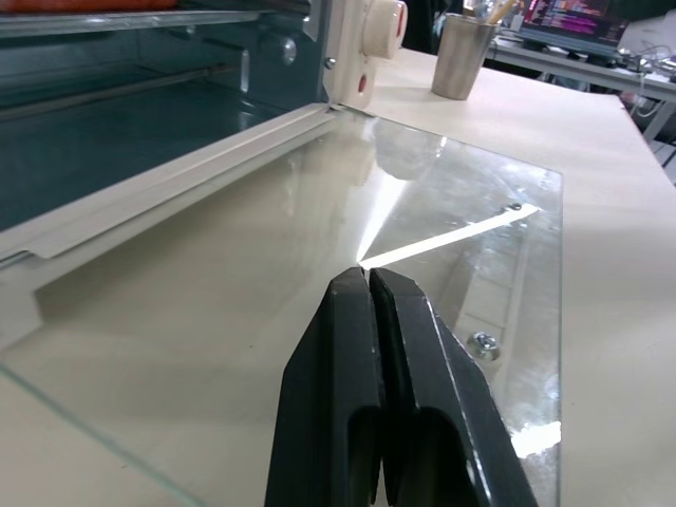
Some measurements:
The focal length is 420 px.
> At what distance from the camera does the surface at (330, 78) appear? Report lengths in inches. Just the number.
11.5
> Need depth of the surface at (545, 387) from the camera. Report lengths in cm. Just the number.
15.6
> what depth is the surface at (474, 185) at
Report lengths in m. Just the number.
0.284
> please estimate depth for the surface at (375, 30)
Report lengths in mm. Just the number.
286
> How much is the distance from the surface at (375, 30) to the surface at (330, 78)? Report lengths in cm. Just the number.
4.6
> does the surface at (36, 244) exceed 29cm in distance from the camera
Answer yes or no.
no
